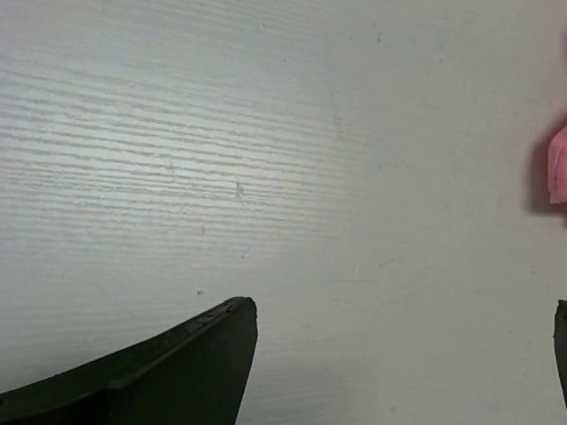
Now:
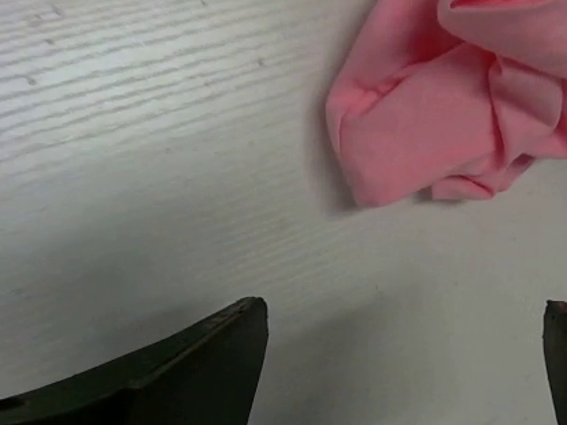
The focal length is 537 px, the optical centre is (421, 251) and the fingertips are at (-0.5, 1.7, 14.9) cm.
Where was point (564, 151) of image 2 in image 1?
out of view
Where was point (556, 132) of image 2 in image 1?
out of view
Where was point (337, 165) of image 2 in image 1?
[545, 177]
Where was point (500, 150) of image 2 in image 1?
out of view
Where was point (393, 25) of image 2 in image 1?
out of view
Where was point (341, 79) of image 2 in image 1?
[563, 132]
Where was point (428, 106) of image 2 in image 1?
out of view
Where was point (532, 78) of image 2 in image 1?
out of view
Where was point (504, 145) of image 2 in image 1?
out of view
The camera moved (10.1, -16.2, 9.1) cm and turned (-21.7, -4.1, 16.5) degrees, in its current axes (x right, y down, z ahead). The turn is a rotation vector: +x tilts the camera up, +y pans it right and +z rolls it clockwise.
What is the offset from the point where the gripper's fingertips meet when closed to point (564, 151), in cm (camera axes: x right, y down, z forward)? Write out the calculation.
Same point in image 1: out of view, so can't triangulate
Depth by eye ~ 22.0 cm
Right of the camera = (x - centre x) * depth / focal length = (564 - 421) * 22.0 / 537 = 5.9 cm
Down from the camera = (y - centre y) * depth / focal length = (151 - 251) * 22.0 / 537 = -4.1 cm
From the fingertips = (right, down, depth) - fingertips = (5.9, -4.1, 22.0) - (-0.5, 1.7, 14.9) = (6.4, -5.8, 7.1) cm
Would the fingertips close on that exact spot? no
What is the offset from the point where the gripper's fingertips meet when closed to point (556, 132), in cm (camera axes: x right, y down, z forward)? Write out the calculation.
Same point in image 1: out of view, so can't triangulate
Depth by eye ~ 21.5 cm
Right of the camera = (x - centre x) * depth / focal length = (556 - 421) * 21.5 / 537 = 5.4 cm
Down from the camera = (y - centre y) * depth / focal length = (132 - 251) * 21.5 / 537 = -4.8 cm
From the fingertips = (right, down, depth) - fingertips = (5.4, -4.8, 21.5) - (-0.5, 1.7, 14.9) = (5.9, -6.5, 6.6) cm
Would the fingertips close on that exact spot? no
